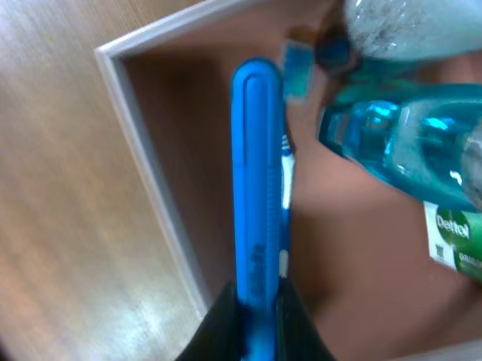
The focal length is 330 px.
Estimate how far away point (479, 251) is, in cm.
18.4
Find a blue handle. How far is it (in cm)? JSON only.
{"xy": [256, 89], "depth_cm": 6.2}
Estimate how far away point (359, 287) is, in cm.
24.4
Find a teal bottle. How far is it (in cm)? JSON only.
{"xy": [402, 133], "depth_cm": 9.4}
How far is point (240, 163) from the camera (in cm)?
6.7
